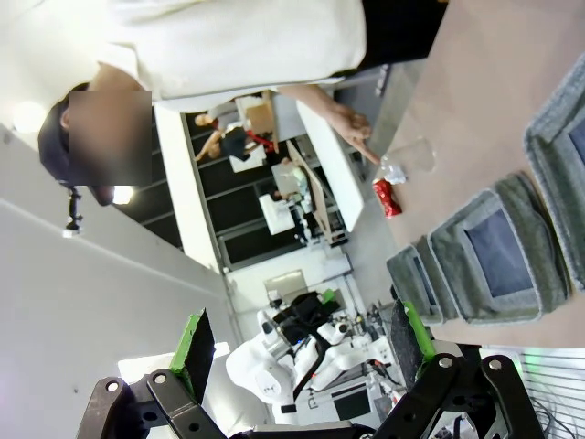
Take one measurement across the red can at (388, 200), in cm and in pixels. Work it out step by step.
Physical size ≈ 12.3 cm
Endpoints: (378, 178), (395, 215)
Size in the image = √((395 − 378)² + (215 − 178)²) = 41 px
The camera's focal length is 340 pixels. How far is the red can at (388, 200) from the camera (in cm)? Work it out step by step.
Distance from the camera = focal length × physical size ÷ size in the image = 340 × 12.3 ÷ 41 = 102.0 cm
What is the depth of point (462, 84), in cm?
50.2
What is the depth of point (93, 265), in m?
2.203
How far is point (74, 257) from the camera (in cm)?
199.2
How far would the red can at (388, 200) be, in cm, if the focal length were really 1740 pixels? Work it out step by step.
Distance from the camera = focal length × physical size ÷ size in the image = 1740 × 12.3 ÷ 41 = 522.0 cm
